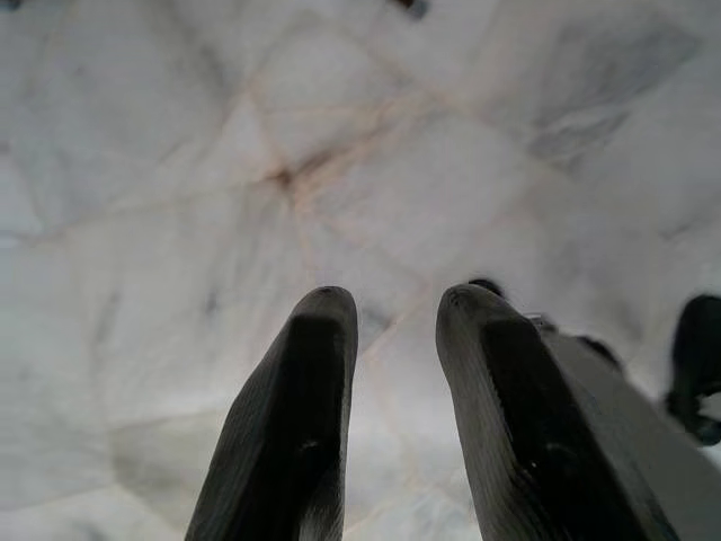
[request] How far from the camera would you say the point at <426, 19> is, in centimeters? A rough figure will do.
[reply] 65 centimeters
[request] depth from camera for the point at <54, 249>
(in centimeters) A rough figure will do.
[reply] 79 centimeters
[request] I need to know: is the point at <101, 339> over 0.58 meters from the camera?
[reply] yes
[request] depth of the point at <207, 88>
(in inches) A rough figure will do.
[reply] 28 inches
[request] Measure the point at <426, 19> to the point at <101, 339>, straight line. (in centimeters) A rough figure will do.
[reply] 70 centimeters
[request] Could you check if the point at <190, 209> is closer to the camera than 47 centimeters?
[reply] no
